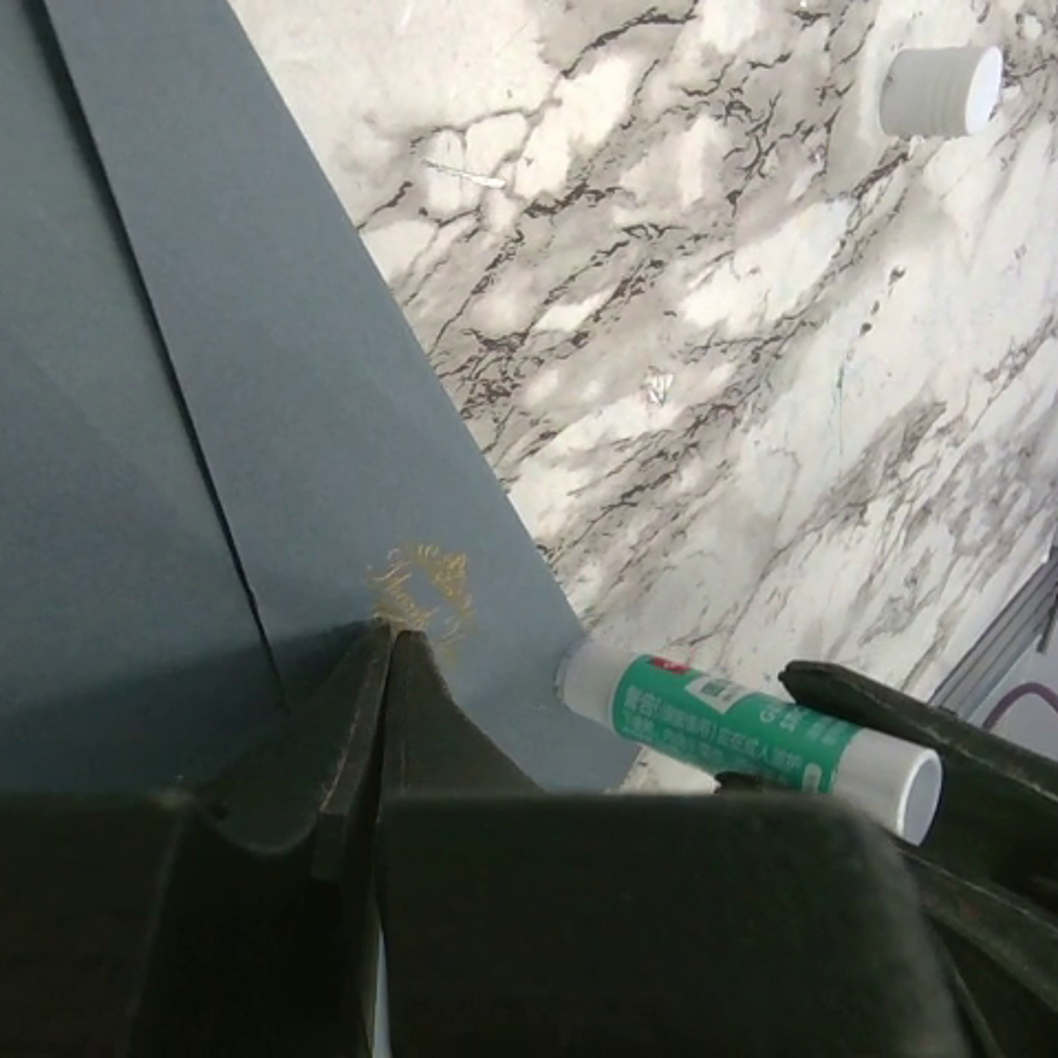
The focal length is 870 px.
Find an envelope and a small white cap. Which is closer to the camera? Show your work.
Envelope: pixel (51, 441), depth ≈ 10.1 cm
Small white cap: pixel (940, 95), depth ≈ 20.8 cm
Depths: 10.1 < 20.8
Closer to the camera: envelope
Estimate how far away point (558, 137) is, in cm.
14.4
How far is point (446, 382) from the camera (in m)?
0.146
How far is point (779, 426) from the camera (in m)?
0.238
